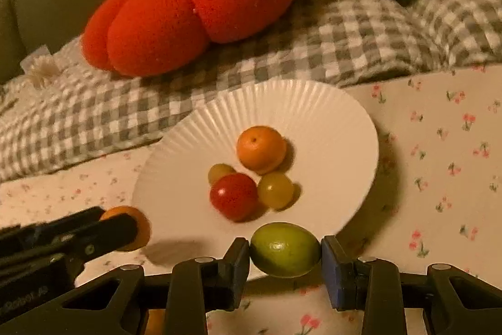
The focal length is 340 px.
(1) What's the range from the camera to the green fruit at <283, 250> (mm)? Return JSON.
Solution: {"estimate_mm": 131}
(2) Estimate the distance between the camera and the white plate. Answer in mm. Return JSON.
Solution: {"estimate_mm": 286}
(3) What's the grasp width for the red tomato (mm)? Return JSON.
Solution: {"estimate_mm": 36}
